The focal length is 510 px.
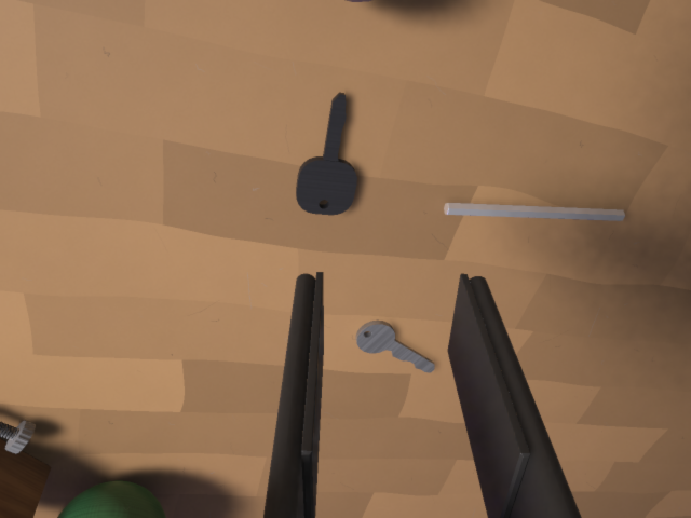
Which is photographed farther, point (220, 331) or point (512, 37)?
point (220, 331)

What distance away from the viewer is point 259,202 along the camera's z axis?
7.91 inches

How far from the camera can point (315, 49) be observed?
0.173m

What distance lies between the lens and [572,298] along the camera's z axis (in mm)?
256

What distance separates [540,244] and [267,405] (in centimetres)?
15.6

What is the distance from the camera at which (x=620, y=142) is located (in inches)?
8.29

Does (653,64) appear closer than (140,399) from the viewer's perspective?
Yes

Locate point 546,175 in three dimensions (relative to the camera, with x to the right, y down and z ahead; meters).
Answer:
(0.084, -0.035, 0.214)

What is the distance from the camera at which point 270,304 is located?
0.230m

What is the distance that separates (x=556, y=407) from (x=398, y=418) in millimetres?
97

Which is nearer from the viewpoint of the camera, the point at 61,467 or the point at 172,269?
the point at 172,269

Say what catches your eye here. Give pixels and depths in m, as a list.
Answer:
- key [328,171]: 0.194 m

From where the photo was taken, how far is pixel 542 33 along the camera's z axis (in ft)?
0.595

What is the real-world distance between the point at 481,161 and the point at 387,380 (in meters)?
0.125

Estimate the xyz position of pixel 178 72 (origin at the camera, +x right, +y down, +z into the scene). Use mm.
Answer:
(-55, -62, 170)

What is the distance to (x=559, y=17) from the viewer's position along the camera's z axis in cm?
17.9

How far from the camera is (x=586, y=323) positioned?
268 millimetres

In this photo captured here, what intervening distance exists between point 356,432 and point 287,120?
183mm
